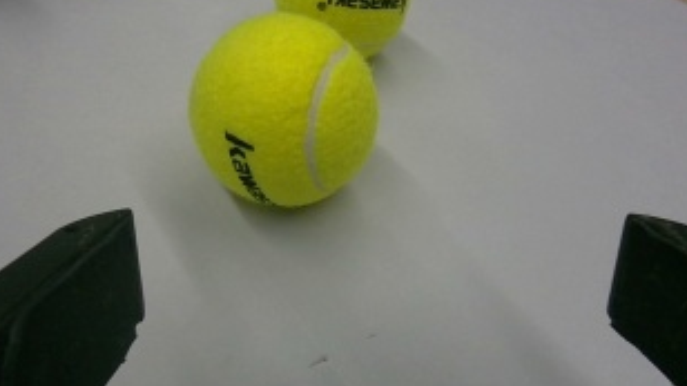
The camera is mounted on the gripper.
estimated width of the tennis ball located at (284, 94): 6.0 cm.
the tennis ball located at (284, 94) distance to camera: 14.3 cm.
